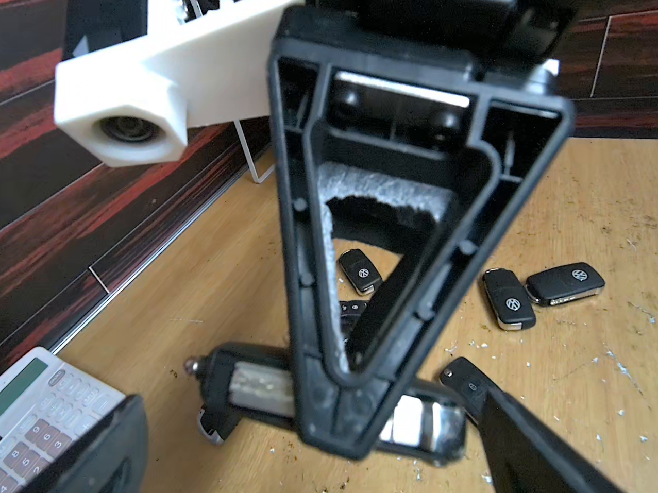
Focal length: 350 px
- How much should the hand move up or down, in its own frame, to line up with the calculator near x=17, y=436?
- 250 millimetres down
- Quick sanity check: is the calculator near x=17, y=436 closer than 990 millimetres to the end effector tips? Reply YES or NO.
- YES
